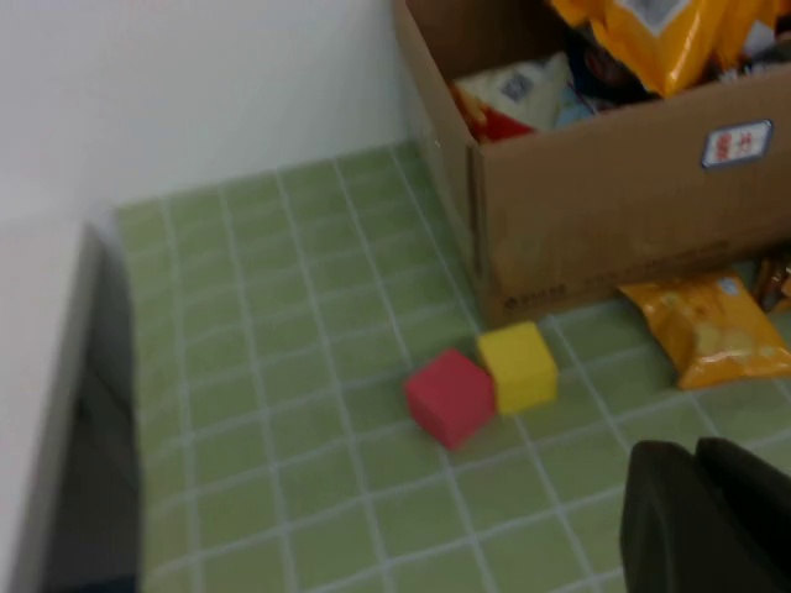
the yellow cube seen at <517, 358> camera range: 421 millimetres
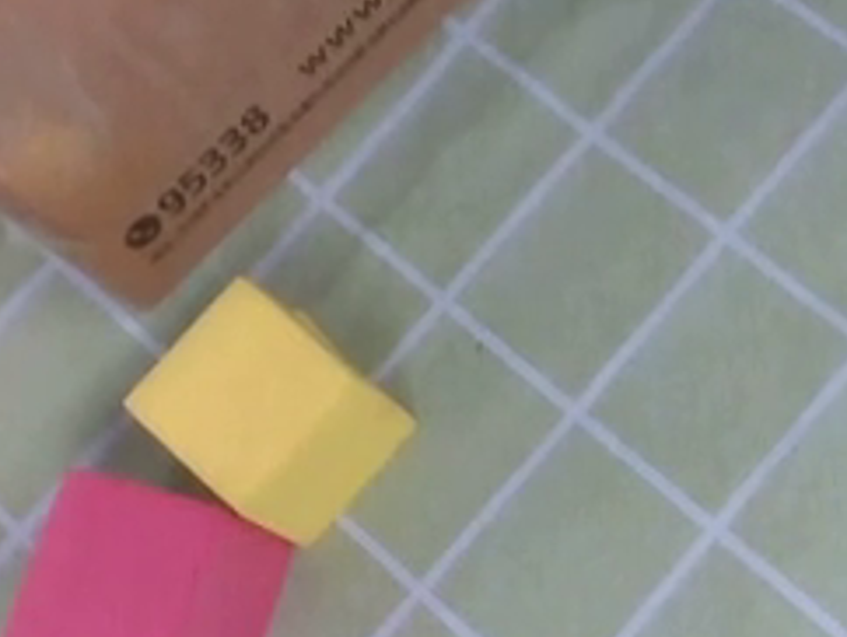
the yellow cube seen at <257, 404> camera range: 411 millimetres
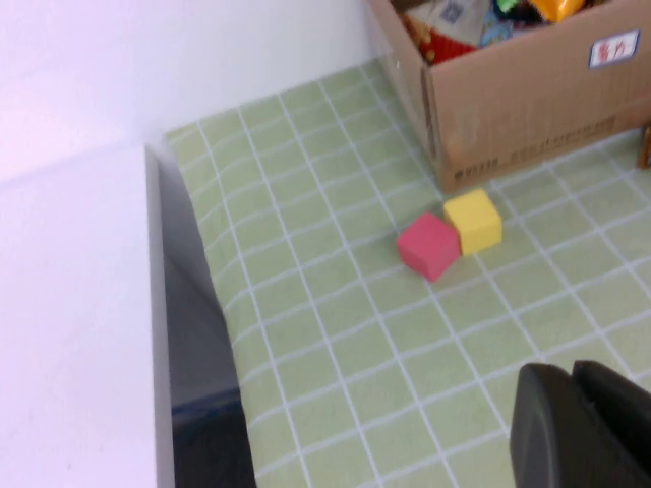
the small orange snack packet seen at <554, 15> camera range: 423 millimetres
